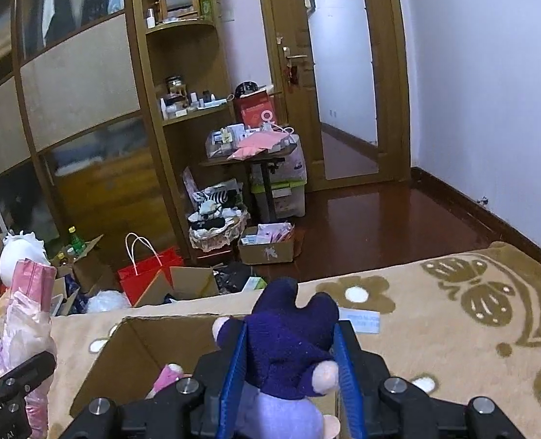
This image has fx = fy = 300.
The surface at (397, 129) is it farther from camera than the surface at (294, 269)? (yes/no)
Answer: yes
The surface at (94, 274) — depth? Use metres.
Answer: 1.13
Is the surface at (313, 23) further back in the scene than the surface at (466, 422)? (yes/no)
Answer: yes
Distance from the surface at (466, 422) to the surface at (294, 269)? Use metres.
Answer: 1.25
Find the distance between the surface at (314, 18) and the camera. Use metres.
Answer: 1.60
